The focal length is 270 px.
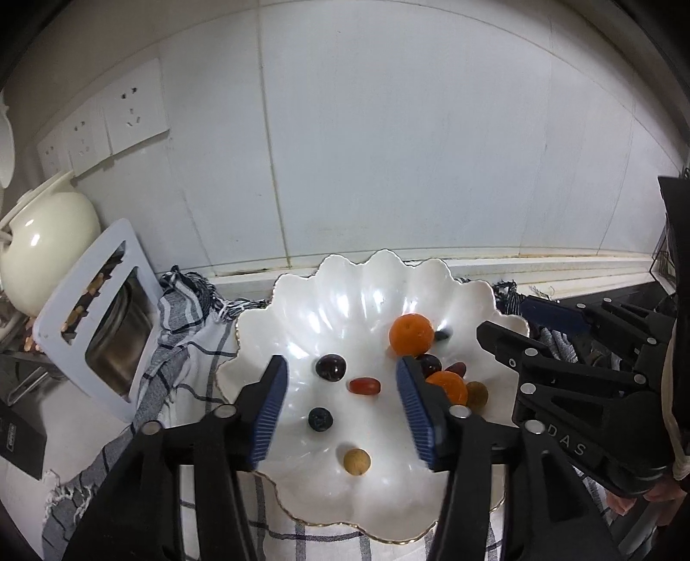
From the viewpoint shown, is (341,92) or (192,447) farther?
(341,92)

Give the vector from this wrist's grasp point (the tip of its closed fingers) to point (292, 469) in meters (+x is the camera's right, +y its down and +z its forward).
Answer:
(-0.037, 0.098, 0.035)

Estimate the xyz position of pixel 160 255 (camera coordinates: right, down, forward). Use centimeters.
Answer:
(-24.8, -5.2, 29.9)

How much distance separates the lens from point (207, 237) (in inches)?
11.51

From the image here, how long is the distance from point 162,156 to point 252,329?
217mm

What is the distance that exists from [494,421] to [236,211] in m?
0.344

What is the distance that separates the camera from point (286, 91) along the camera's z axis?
0.193m

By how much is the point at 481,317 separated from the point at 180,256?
0.379 meters

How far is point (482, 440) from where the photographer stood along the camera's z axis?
5.9 cm

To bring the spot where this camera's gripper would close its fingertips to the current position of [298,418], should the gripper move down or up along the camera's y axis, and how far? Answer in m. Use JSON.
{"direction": "down", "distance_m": 0.078}

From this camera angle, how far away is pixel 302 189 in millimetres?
267

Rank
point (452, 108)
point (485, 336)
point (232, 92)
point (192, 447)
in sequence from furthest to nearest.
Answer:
point (452, 108) → point (232, 92) → point (485, 336) → point (192, 447)

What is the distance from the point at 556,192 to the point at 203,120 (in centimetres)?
45.8

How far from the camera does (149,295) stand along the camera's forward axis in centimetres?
28.2

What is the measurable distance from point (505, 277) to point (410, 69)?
31.7 centimetres

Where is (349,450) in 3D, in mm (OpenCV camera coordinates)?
(7, 137, 203)

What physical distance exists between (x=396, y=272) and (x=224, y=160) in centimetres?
23.2

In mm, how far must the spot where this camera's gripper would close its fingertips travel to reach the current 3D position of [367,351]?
153

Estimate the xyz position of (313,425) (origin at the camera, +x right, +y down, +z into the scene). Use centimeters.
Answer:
(-2.5, 11.5, 21.0)

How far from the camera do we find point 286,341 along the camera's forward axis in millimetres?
259

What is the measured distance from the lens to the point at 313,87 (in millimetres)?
193

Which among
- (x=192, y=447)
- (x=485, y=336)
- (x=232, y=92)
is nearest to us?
(x=192, y=447)

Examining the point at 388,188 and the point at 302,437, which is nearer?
the point at 302,437

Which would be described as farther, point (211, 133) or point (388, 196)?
point (388, 196)

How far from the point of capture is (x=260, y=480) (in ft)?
0.605

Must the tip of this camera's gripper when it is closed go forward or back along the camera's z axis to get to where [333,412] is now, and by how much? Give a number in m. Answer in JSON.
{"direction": "forward", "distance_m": 0.099}

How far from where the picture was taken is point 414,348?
25.2 cm
